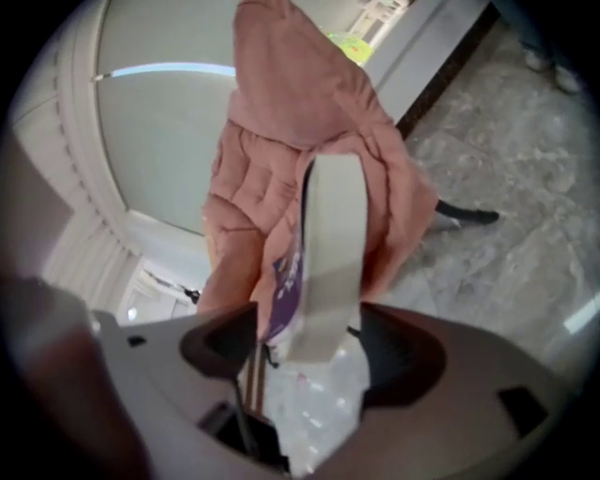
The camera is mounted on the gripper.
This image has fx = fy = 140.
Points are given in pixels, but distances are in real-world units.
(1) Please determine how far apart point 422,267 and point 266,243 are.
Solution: 54.6 cm
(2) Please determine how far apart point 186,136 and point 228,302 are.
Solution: 114.6 cm
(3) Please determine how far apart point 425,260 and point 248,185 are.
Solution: 74.2 cm
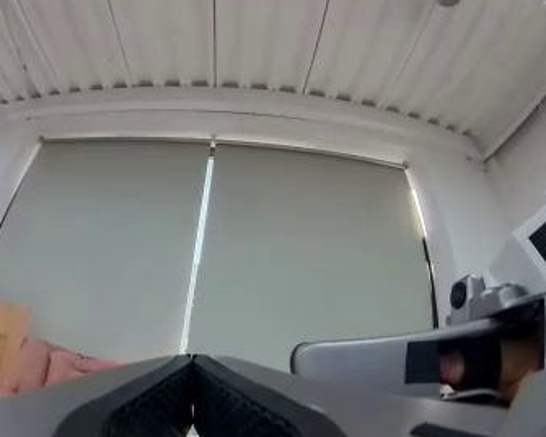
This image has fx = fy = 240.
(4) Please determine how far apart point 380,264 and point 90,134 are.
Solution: 249.7 cm
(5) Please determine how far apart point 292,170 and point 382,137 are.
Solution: 83.7 cm
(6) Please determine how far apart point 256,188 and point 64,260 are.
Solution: 144.2 cm
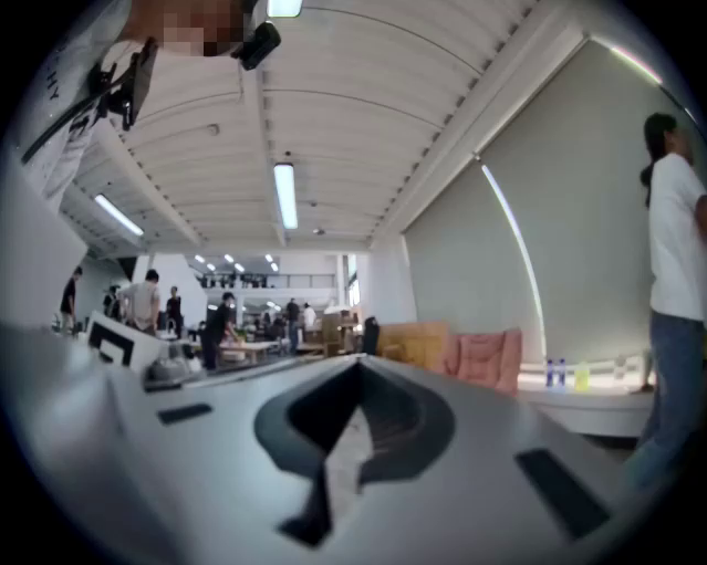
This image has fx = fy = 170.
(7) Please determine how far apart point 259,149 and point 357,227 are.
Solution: 217.9 cm
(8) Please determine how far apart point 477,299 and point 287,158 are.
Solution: 255.8 cm
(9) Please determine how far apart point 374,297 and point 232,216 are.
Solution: 317.0 cm
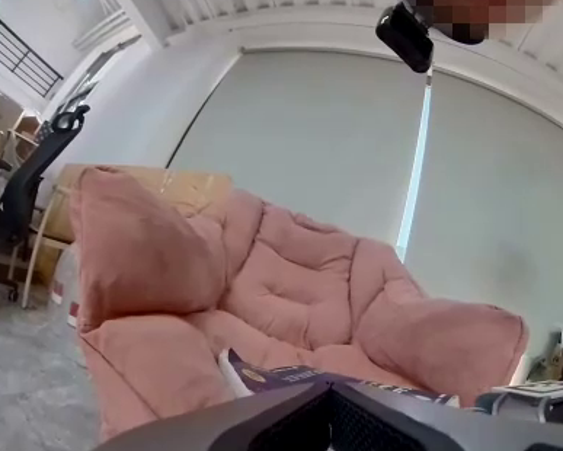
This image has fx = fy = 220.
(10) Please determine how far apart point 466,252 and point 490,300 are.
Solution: 28.5 cm
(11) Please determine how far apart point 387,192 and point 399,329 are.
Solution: 95.1 cm
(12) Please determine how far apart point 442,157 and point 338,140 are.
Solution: 63.5 cm
